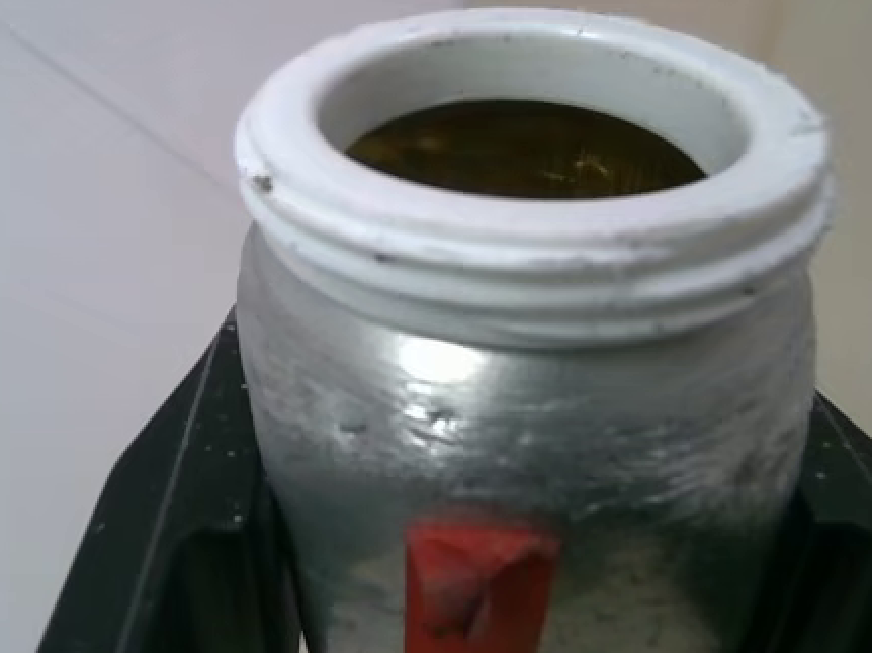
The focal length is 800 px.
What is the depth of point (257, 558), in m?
0.062
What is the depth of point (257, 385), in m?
0.063
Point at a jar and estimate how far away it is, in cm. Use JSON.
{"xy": [581, 370], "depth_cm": 5.4}
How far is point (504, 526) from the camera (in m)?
0.056
